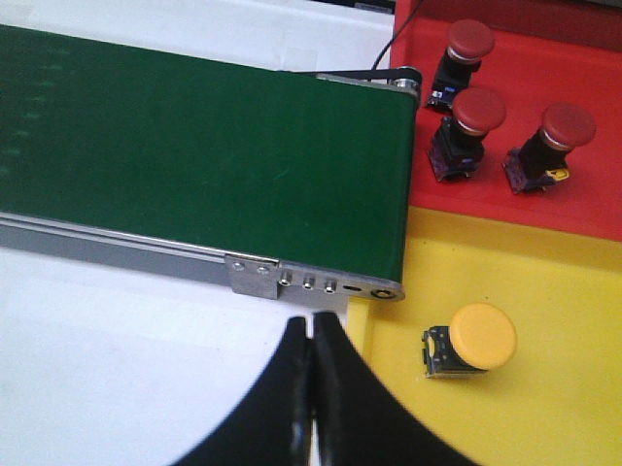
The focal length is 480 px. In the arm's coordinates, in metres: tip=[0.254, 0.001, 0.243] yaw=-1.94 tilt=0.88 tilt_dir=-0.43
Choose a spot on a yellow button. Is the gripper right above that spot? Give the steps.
Yellow button: pixel (482, 334)
Going straight down, the gripper lands at: (295, 444)
Offset right in the picture ≈ 0.102 m
Offset up in the picture ≈ 0.048 m
Picture right, in the arm's axes = (cos(yaw), sin(yaw)) = (cos(-1.94), sin(-1.94)) = (-0.361, -0.933)
Picture up, in the arm's axes = (-sin(yaw), cos(yaw)) = (0.933, -0.361)
Move = offset right × picture right + offset up × picture up = 0.102 × (-0.361, -0.933) + 0.048 × (0.933, -0.361) = (0.008, -0.112) m
Target = tip + move = (0.254, 0.001) + (0.008, -0.112) = (0.262, -0.111) m
Length of the move = √(0.008² + (-0.112)²) = 0.112 m
Lined up (within 0.02 m)? 0.112 ≥ 0.02, so no
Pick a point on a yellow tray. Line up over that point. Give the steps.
Yellow tray: pixel (547, 408)
Going straight down, the gripper lands at: (295, 444)
Offset right in the picture ≈ 0.171 m
Offset up in the picture ≈ 0.021 m
Picture right, in the arm's axes = (cos(yaw), sin(yaw)) = (cos(-1.94), sin(-1.94)) = (-0.361, -0.933)
Picture up, in the arm's axes = (-sin(yaw), cos(yaw)) = (0.933, -0.361)
Move = offset right × picture right + offset up × picture up = 0.171 × (-0.361, -0.933) + 0.021 × (0.933, -0.361) = (-0.042, -0.167) m
Target = tip + move = (0.254, 0.001) + (-0.042, -0.167) = (0.212, -0.166) m
Length of the move = √((-0.042)² + (-0.167)²) = 0.172 m
Lined up to begin with (within 0.02 m)? 0.172 ≥ 0.02, so no
